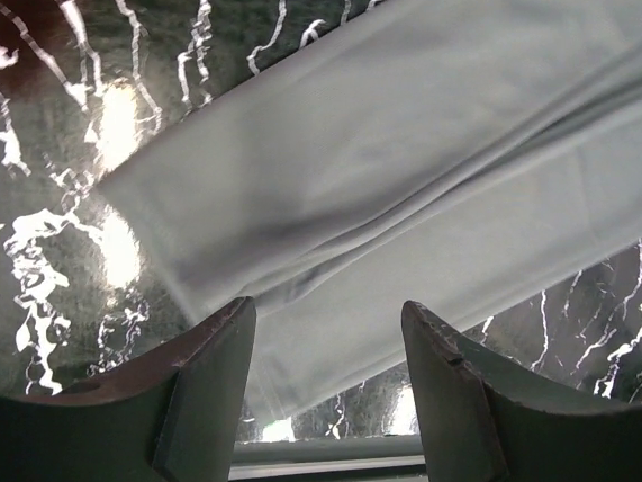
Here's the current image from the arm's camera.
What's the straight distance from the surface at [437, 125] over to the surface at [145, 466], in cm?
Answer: 23.2 cm
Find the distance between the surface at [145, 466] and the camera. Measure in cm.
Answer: 6.4 cm
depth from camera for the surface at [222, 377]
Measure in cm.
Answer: 10.5 cm
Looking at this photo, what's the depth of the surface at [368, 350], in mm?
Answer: 296 mm
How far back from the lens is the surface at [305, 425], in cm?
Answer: 30.8 cm
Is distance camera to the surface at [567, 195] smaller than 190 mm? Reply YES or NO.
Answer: NO
